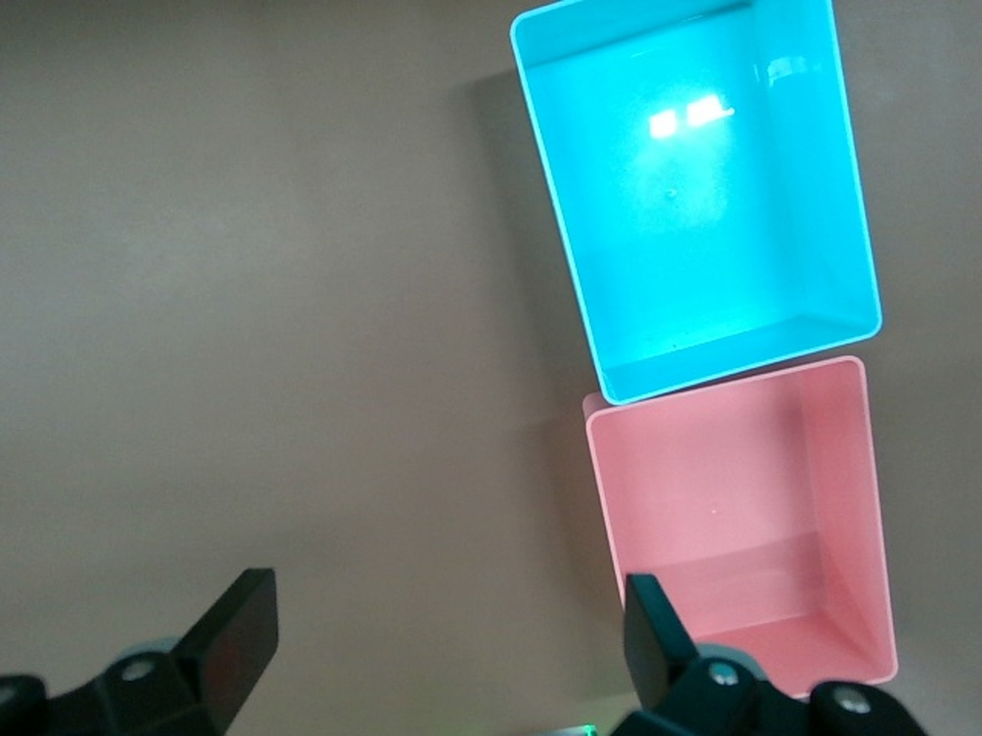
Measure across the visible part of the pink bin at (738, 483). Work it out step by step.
Real size ≈ 25.3 cm
Edge pixels: (612, 557), (879, 518)
Size in pixels = √((879 - 612)² + (557 - 518)²) = 270 px
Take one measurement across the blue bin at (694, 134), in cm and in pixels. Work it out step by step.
Real size ≈ 24.8 cm
Edge pixels: (557, 211), (852, 138)
Size in pixels = √((852 - 557)² + (211 - 138)²) = 304 px
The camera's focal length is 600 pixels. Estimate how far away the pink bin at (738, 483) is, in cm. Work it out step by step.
Depth = focal length × real size / size in pixels = 600 × 25.3 / 270 = 56.2 cm
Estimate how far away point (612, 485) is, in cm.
61.9
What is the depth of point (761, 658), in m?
0.611
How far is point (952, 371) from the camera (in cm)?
59.1
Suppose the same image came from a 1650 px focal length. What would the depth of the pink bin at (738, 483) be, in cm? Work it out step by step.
Depth = focal length × real size / size in pixels = 1650 × 25.3 / 270 = 154.6 cm
